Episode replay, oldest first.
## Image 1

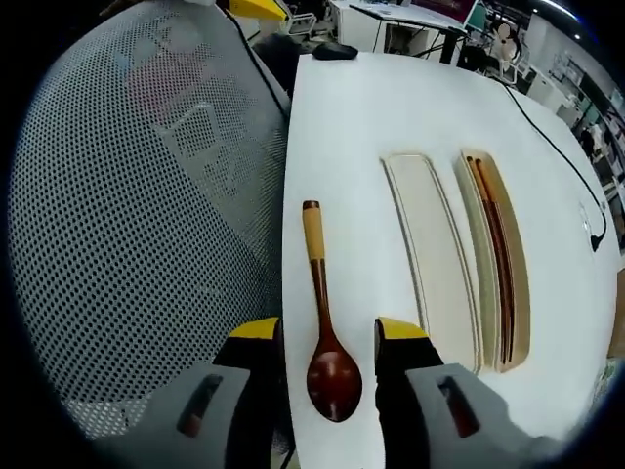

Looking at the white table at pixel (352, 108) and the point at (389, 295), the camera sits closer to the point at (389, 295).
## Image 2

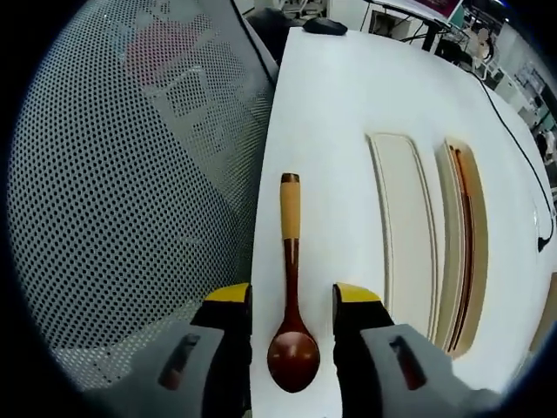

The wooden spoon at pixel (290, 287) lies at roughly 127 millimetres from the camera.
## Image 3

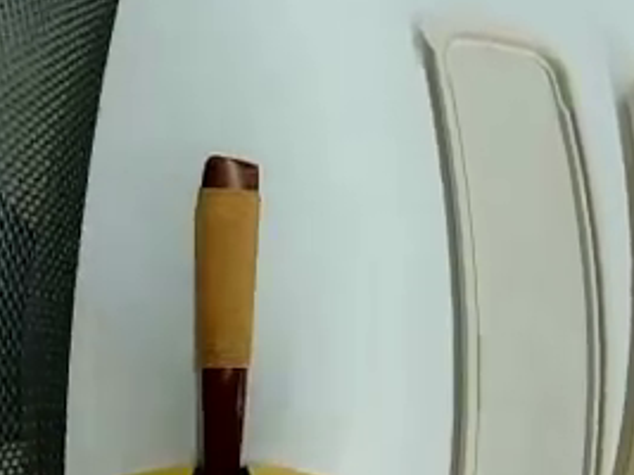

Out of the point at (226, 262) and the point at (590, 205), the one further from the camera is the point at (590, 205).
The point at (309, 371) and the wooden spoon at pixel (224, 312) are 34 millimetres apart.
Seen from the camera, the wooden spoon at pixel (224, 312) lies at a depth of 108 millimetres.
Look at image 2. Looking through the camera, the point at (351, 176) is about 155 millimetres away.
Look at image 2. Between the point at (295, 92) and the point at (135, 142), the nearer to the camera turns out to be the point at (135, 142).
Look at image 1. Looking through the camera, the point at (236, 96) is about 173 millimetres away.
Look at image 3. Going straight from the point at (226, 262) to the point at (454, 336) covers 71 millimetres.
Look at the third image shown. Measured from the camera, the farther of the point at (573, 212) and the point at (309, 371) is the point at (573, 212).
